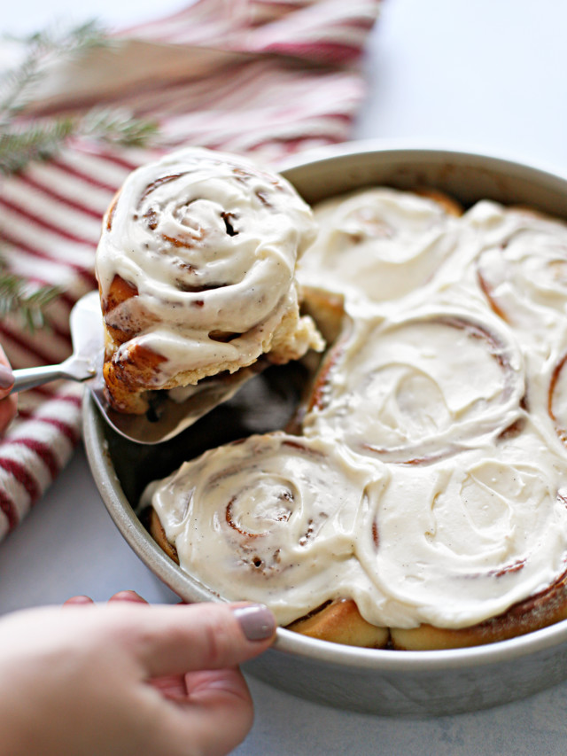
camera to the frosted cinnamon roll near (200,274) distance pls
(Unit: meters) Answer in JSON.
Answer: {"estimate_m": 0.353}
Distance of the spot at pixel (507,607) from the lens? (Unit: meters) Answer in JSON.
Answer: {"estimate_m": 0.337}
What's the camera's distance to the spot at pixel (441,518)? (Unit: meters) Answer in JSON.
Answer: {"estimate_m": 0.359}
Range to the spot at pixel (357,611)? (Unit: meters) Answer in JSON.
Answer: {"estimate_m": 0.346}
